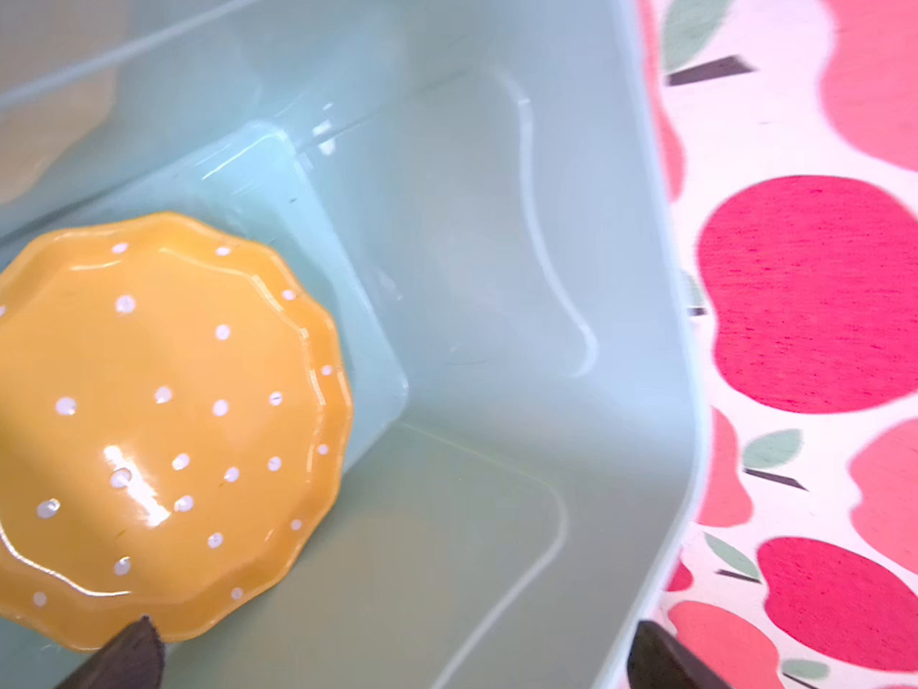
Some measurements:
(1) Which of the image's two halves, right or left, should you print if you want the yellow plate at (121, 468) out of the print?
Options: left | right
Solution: right
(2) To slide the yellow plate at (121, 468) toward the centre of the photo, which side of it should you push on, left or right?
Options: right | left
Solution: left
